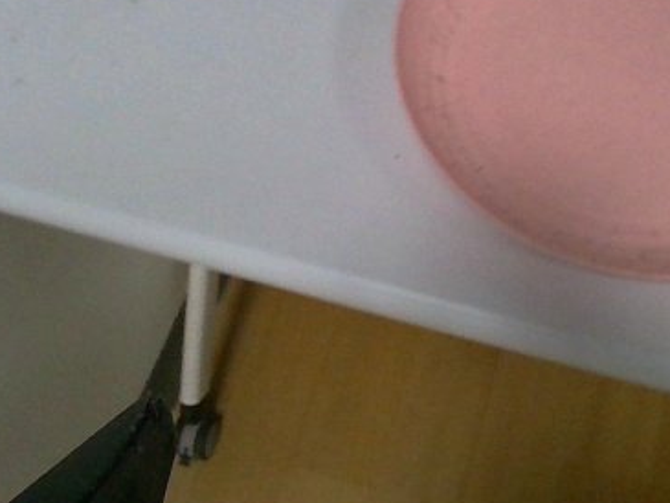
How far back from point (568,278) is point (441,434) along the optical axis? (Unit: millimeters) Roughly is fine. Answer: ~653 mm
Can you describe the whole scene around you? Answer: You are looking down at a white tabletop with part of a round pink plate at the upper right. Below the table's edge there is a brown, wood-look floor and a white leg ending in a dark caster wheel. A pale grey surface is at the lower left, with a dark object poking in at the bottom corner.
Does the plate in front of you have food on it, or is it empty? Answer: The part in view is empty.
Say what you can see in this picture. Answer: A pink round plate sits on a white table, with a table leg on a caster and a wood-coloured floor visible below.
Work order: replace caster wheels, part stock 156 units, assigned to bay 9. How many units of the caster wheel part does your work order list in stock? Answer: The work order lists 156 units in stock.
